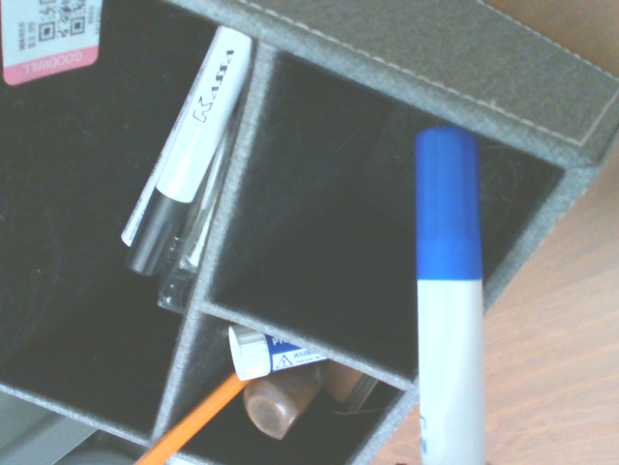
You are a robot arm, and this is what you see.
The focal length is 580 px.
A straight line from the point at 67,283 to the blue-and-white tube seen at 277,351 would be 95 mm long.
The distance between the lens and the blue-and-white tube seen at 277,351 is 197 mm.
The depth of the point at 505,364 is 241 mm.
The 3D distance between the point at 505,364 and the point at 152,175 comes to 160 mm.
